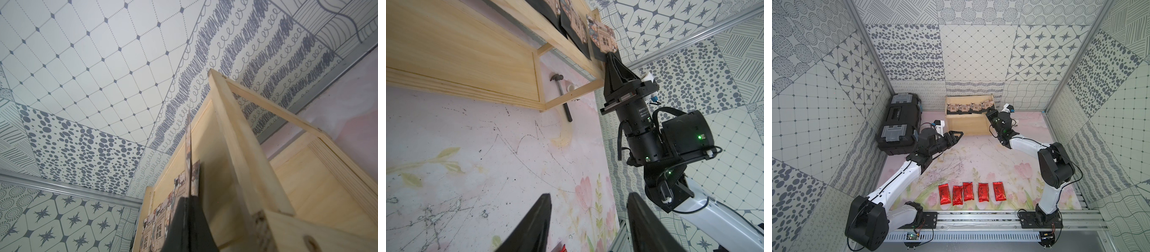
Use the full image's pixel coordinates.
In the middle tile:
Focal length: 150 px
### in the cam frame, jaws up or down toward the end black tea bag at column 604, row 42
up

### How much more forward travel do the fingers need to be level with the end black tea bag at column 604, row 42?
0.257 metres

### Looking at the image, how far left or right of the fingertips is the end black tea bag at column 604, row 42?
0.029 metres right

